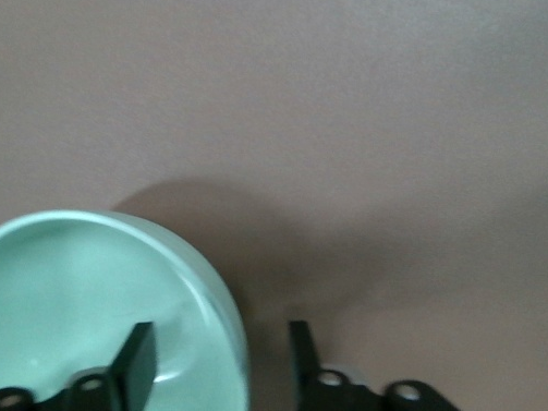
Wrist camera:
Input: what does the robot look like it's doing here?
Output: It looks like it's picking up or moving a bowl by its rim.
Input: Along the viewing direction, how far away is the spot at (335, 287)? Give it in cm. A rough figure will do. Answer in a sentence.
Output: I'd say 20 cm.
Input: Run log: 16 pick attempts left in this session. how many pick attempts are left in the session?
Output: There are 16 pick attempts left.
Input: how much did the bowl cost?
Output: I can't tell the price from a photo.
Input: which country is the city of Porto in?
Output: Porto is in Portugal.
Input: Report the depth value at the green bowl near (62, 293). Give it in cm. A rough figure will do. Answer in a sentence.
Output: That's 18 cm.
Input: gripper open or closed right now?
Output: It's open, with a clear gap between the two fingers.
